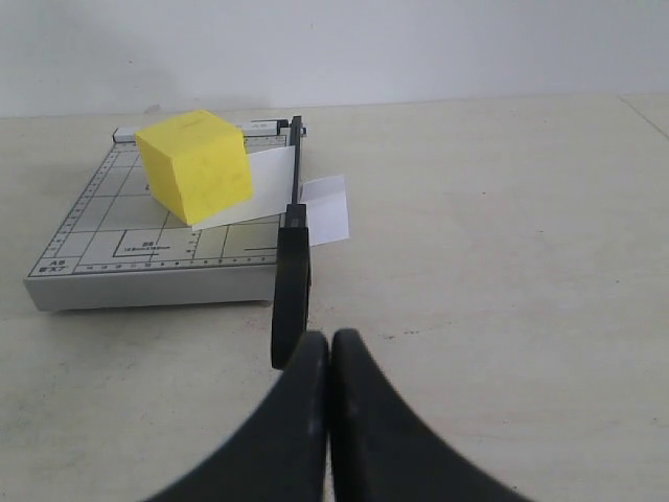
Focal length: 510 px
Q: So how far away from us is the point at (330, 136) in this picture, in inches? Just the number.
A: 23.7
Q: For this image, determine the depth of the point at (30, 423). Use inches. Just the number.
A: 12.2
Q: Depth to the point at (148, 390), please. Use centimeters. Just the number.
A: 32.6
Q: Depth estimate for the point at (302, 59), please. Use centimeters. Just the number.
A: 63.3
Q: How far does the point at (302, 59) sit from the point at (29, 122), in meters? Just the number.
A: 0.360
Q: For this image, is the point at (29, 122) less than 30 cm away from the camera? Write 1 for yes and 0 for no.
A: 0
